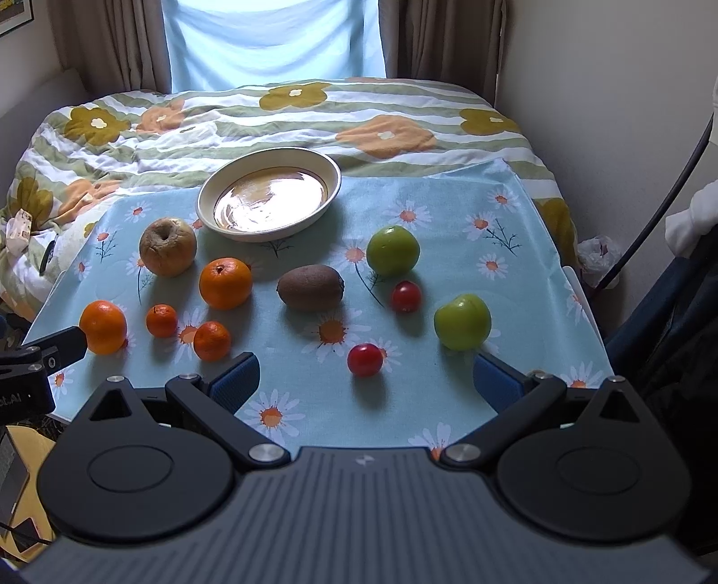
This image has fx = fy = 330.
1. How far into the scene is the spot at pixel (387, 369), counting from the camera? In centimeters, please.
Around 29.8 centimetres
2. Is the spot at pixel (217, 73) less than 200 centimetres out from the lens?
Yes
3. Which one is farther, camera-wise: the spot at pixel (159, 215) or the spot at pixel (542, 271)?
The spot at pixel (159, 215)
